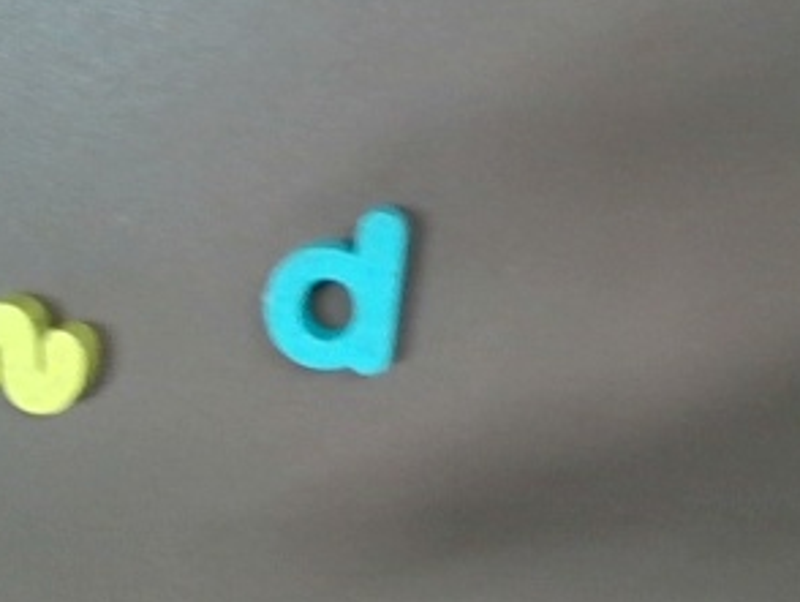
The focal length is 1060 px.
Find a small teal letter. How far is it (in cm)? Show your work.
Pixel: (368, 271)
Edge pixels: (267, 279), (402, 294)
Size in the image = √((402 - 267)² + (294 - 279)²) = 136 px
Actual size ≈ 2.6 cm
Distance = focal length × actual size / size in the image = 1060 × 2.6 / 136 = 20.3 cm
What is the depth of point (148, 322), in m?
0.21
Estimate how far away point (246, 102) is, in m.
0.19
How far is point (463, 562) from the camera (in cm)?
22.0
